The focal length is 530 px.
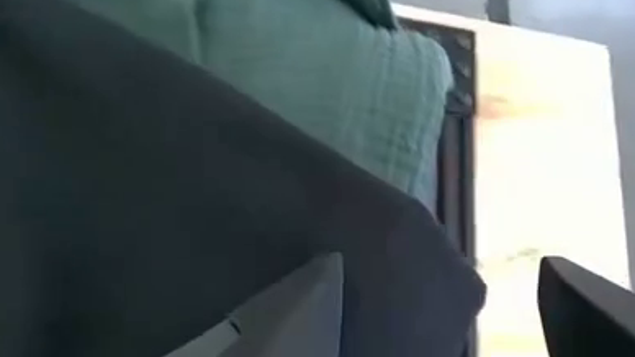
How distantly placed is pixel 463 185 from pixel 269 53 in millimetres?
151

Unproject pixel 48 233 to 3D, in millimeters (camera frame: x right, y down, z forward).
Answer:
(-65, 14, 139)

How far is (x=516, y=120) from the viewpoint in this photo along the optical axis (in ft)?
1.008

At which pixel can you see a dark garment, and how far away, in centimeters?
[58,185], 14.2 centimeters

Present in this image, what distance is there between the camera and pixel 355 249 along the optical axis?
13.9cm

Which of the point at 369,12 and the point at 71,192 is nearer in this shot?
the point at 71,192

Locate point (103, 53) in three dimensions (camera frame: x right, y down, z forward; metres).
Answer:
(-0.056, -0.033, 0.150)

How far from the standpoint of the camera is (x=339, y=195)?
0.143 metres

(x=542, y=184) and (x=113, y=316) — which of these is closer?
(x=113, y=316)

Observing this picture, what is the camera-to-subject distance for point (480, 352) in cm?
25.7

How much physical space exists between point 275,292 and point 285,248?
5.3cm

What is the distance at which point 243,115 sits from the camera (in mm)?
148

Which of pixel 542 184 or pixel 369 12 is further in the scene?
pixel 542 184

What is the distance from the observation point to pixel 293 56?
0.182 metres

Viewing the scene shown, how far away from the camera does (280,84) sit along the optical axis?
177 mm

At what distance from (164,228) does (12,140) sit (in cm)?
4.4

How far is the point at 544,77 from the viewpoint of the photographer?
0.322 m

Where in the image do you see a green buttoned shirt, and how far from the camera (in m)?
(287, 38), 0.184 m

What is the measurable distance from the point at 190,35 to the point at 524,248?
0.206 meters
